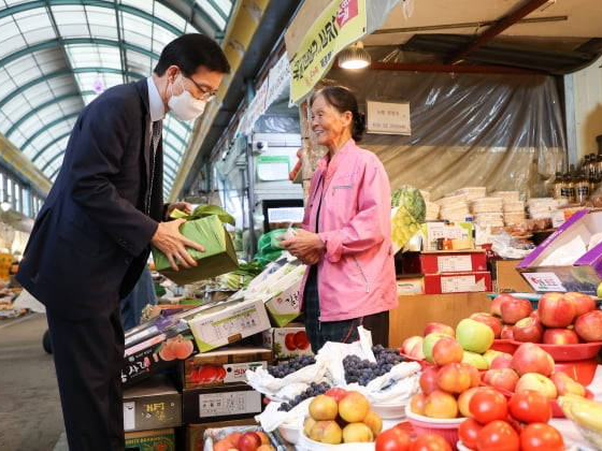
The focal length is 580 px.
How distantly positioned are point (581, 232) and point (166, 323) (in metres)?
2.11

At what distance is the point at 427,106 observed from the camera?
5.36m

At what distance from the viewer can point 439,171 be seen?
17.7 feet

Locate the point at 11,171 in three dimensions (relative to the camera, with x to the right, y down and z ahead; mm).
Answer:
(-11798, -2211, 23595)

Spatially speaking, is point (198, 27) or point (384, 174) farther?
point (198, 27)

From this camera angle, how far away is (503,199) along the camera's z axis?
517 centimetres

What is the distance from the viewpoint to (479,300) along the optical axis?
391 cm

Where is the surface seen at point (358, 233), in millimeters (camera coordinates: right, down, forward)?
(239, 33, 2384)

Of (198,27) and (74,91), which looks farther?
(74,91)

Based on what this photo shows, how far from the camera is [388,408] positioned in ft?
4.94

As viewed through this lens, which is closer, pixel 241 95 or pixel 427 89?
pixel 427 89

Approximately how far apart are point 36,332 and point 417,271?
8568 millimetres

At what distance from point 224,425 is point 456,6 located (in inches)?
139

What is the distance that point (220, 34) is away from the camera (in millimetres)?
7526

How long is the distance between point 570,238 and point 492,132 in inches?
135

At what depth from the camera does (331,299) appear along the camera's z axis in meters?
2.43

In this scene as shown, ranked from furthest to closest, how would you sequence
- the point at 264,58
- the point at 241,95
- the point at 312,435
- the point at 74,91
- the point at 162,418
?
the point at 74,91
the point at 241,95
the point at 264,58
the point at 162,418
the point at 312,435

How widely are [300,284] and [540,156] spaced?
3.66m

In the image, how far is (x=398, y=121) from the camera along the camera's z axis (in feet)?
17.1

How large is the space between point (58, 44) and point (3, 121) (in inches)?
237

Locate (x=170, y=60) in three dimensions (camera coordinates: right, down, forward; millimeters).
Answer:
(-482, -609, 2130)

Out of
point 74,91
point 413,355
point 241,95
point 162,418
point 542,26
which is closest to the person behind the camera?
point 413,355

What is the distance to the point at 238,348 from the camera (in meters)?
3.19
